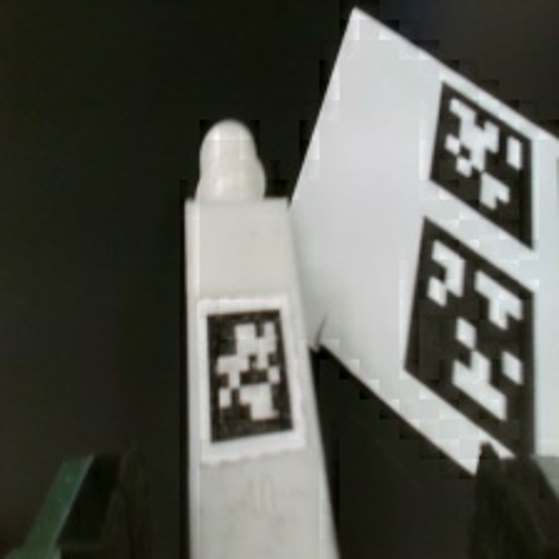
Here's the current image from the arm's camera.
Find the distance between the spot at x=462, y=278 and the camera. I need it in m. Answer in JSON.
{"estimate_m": 0.160}
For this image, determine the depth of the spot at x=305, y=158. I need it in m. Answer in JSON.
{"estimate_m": 0.170}
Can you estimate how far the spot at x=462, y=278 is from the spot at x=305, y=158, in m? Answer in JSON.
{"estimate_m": 0.070}
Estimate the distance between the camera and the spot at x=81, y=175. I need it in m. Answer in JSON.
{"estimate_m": 0.147}
